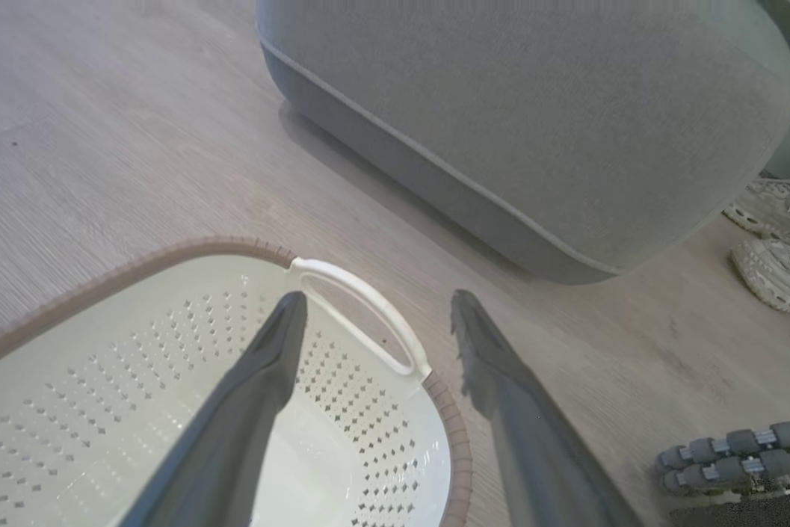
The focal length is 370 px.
> To push the white shoe at (782, 264) off the farther of the photo's left and right edges, which side of it do I poke, right or left?
right
> With x increasing rightward, is the step dx from the image centre to the white shoe at (782, 264) positive?
yes
> If the two vertical halves of the frame changed places, would the basket at (44, 438) be found to the left of the centre line?
no
